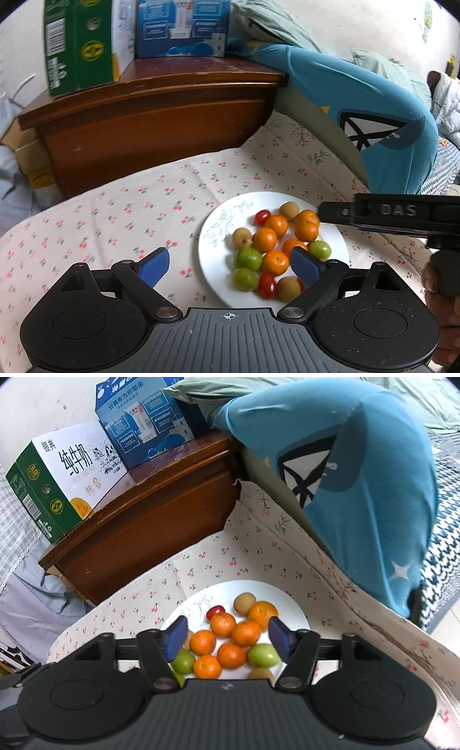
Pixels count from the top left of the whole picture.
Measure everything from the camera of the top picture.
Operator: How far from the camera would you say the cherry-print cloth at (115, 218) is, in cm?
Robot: Approximately 27.7 cm.
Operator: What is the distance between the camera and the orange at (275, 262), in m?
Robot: I'd say 0.232 m.
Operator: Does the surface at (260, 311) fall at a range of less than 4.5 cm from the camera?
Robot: No.
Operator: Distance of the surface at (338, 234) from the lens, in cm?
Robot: Its depth is about 28.4 cm.
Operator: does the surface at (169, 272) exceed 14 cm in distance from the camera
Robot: Yes.
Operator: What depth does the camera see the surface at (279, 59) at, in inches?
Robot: 14.0 in.
